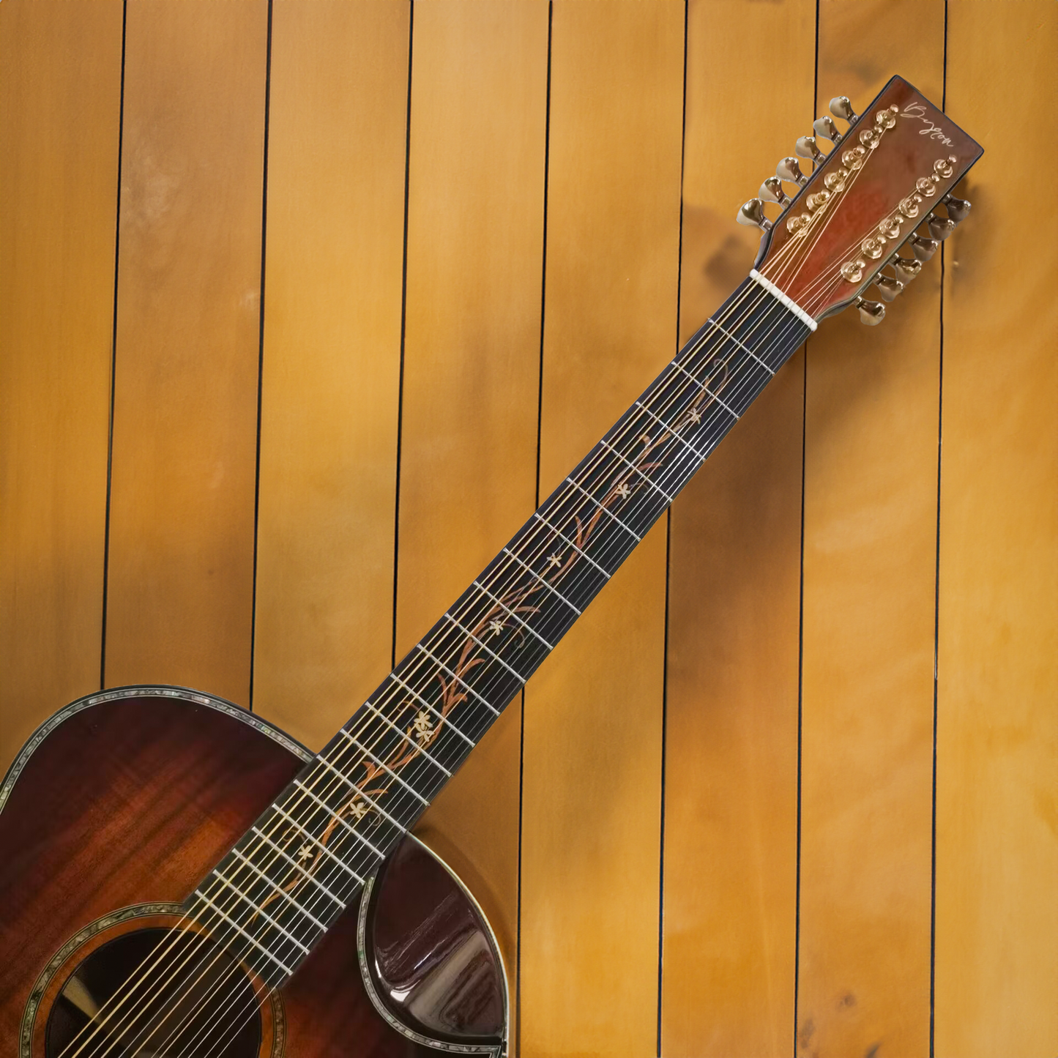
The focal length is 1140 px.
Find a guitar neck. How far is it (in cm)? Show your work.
Location: (490, 642)
Edges: (236, 944), (786, 299)
Apparent span = sqrt((786 - 236)**2 + (944 - 299)**2) = 848 px
True span ~ 45.8 cm
Distance = focal length * true span / apparent span = 1140 * 45.8 / 848 = 61.6 cm
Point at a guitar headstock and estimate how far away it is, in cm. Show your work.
Location: (862, 202)
Edges: (784, 293), (941, 111)
Apparent span = sqrt((941 - 784)**2 + (293 - 111)**2) = 240 px
True span ~ 13.9 cm
Distance = focal length * true span / apparent span = 1140 * 13.9 / 240 = 66.0 cm
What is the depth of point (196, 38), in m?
0.739
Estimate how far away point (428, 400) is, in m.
0.739
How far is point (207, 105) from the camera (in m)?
0.740
